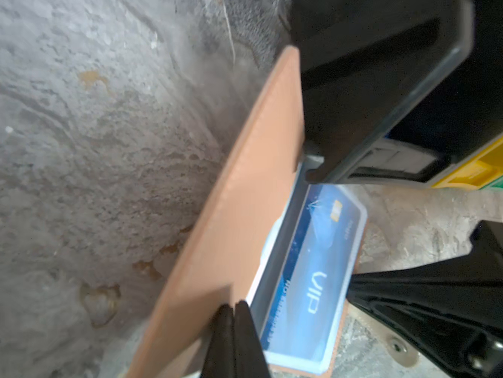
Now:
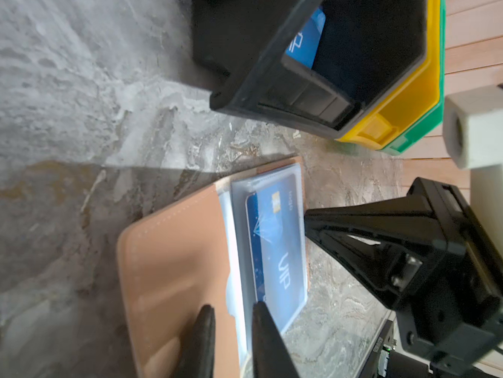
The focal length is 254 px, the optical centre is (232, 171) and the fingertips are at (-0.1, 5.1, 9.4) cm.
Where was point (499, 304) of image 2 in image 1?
out of view
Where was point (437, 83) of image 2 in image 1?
out of view
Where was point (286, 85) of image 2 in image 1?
[372, 157]
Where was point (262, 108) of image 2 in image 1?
[348, 180]
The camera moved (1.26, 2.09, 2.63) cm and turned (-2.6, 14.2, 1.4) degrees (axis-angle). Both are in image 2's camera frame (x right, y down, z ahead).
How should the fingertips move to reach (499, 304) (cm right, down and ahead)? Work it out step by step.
In image 1: out of view, so can't triangulate
Depth by eye ≈ 12.0 cm
Right of the camera ≈ 12.7 cm
Down from the camera ≈ 5.9 cm
From the fingertips = (right, down, depth) - fingertips = (12.7, 5.9, 12.0) - (-0.1, 5.1, 9.4) = (12.8, 0.8, 2.6) cm
Would closing now pinch that exact spot? no
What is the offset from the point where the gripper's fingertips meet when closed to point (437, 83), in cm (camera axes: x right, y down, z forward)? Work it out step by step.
In image 1: out of view, so can't triangulate
Depth by eye ≈ 23.3 cm
Right of the camera ≈ 18.9 cm
Down from the camera ≈ -7.6 cm
From the fingertips = (right, down, depth) - fingertips = (18.9, -7.6, 23.3) - (-0.1, 5.1, 9.4) = (19.0, -12.7, 13.9) cm
Would closing now pinch that exact spot? no
